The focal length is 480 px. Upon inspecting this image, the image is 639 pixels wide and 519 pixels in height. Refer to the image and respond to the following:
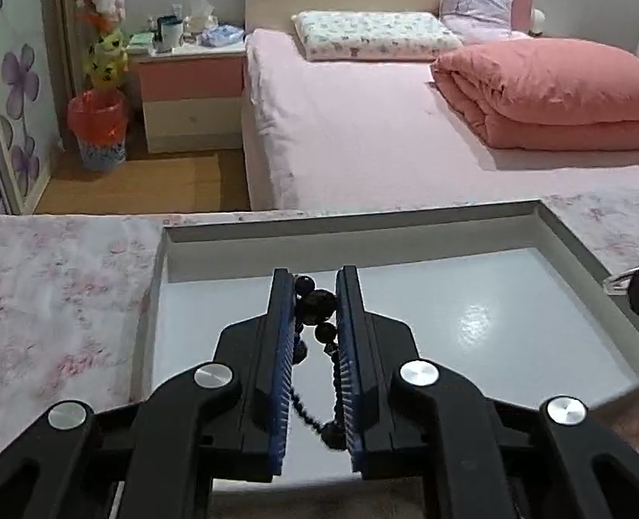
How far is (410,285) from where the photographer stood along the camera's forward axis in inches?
14.25

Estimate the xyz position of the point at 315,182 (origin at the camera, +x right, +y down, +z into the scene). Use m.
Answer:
(-0.010, -0.173, 1.071)

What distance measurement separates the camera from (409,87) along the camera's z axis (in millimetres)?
1557

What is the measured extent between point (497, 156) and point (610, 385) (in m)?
1.036

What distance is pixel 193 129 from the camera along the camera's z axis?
6.389ft

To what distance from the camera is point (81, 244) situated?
0.375 m

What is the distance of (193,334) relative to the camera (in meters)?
0.313

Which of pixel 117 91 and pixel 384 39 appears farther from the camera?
pixel 117 91

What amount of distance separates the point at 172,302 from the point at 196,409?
0.273 meters

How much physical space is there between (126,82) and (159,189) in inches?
21.74

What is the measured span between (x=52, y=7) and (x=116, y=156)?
764mm

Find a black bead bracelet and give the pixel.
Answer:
(319, 319)

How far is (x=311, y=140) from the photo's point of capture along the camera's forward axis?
1.227 metres

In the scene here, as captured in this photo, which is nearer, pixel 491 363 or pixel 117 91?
pixel 491 363

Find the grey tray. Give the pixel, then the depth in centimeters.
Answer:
(588, 264), 34.6 centimeters

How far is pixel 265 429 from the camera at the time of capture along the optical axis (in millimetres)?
78

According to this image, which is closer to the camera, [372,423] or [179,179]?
[372,423]

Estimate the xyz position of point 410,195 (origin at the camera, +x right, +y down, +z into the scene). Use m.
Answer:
(0.202, -0.140, 1.045)

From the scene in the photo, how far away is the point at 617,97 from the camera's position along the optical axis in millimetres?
1137
